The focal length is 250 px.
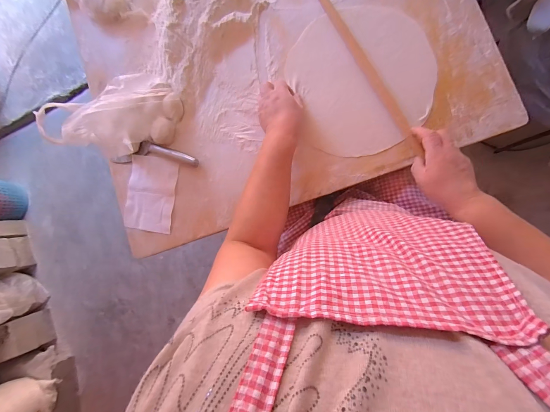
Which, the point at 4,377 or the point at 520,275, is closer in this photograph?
the point at 520,275

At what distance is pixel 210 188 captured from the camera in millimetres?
492

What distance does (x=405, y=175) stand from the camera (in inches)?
17.38

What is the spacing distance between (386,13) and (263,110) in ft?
0.886

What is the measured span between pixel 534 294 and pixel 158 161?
0.558m

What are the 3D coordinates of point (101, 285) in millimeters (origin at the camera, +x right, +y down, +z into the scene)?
(-724, 332, 1073)

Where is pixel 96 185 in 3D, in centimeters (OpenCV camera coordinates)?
(-77.3, -8.9, 110.3)

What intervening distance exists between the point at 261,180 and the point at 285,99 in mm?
141

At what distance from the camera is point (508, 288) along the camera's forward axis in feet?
0.624

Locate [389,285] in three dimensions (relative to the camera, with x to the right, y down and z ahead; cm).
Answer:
(9.9, 6.8, 21.3)

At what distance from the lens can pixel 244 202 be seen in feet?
1.201

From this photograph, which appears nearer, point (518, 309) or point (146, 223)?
point (518, 309)

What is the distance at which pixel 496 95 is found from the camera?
0.381 meters

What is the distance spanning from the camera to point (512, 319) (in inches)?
6.89

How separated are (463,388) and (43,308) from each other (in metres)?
1.396

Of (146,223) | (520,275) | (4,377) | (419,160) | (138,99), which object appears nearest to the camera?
(520,275)

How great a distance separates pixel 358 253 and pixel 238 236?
16.1cm

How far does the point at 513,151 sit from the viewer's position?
69.1 cm

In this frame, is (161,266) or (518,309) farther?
(161,266)

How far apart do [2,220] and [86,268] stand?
1.206 feet

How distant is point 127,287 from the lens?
3.560 feet

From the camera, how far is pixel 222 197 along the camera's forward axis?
487mm

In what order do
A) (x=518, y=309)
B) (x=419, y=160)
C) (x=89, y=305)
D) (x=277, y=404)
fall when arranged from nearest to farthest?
(x=277, y=404)
(x=518, y=309)
(x=419, y=160)
(x=89, y=305)
